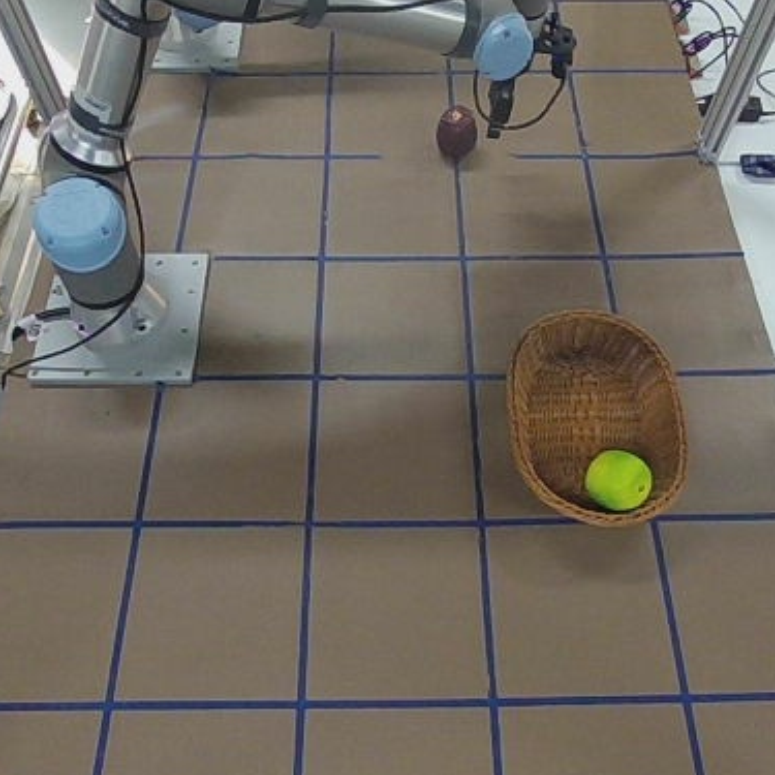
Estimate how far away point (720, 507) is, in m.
1.067
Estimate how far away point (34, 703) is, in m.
0.948
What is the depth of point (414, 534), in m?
1.055
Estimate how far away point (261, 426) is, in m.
1.143
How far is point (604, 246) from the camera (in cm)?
130.8
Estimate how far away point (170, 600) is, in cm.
101.1
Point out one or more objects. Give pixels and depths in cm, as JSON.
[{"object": "green apple", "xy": [618, 480], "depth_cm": 98.9}]
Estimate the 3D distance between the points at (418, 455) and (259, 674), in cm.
37.1
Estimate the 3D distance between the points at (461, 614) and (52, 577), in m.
0.552
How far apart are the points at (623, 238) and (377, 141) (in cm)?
49.4
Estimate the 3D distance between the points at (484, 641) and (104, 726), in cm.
48.2
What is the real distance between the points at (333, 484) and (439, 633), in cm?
25.4
